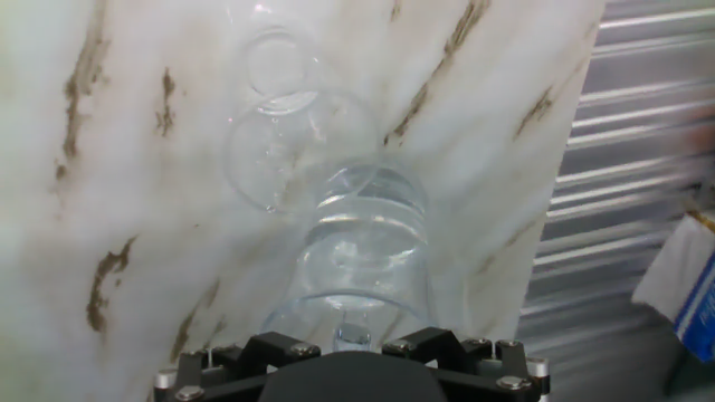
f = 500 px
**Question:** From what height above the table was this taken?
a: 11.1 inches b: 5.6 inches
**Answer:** a

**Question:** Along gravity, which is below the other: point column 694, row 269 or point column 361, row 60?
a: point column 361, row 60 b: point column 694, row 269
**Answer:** a

